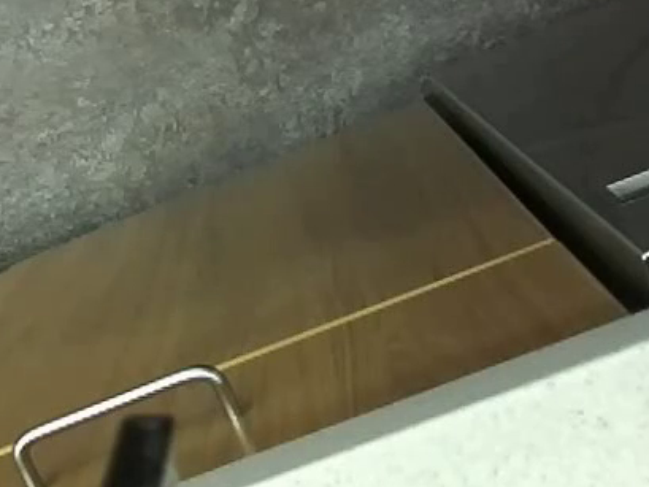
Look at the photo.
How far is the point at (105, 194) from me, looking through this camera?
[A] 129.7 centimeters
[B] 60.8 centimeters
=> [A] 129.7 centimeters
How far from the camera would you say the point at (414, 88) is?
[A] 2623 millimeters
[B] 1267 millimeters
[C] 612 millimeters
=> [B] 1267 millimeters
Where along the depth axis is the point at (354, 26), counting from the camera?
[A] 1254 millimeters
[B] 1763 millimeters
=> [A] 1254 millimeters
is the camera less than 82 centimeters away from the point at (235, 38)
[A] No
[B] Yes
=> [A] No
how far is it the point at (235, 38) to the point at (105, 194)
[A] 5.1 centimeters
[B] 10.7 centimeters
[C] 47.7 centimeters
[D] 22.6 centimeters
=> [D] 22.6 centimeters
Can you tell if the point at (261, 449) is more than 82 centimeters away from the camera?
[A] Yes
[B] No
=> [B] No
